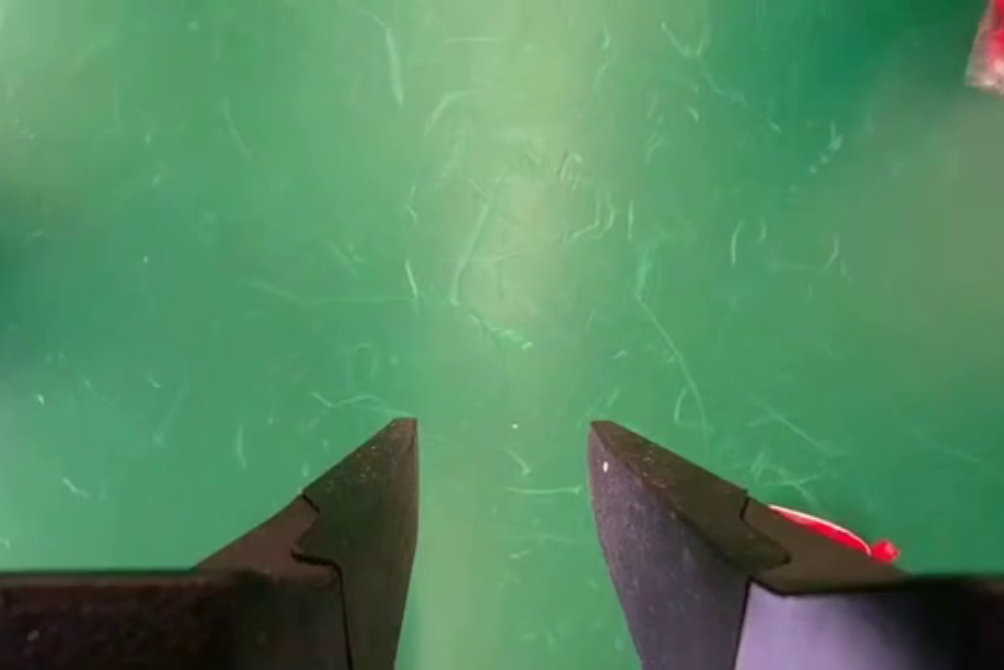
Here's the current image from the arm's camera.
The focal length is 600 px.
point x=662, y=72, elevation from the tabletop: 0.0cm
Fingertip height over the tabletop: 17.0cm
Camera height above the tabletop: 27.6cm
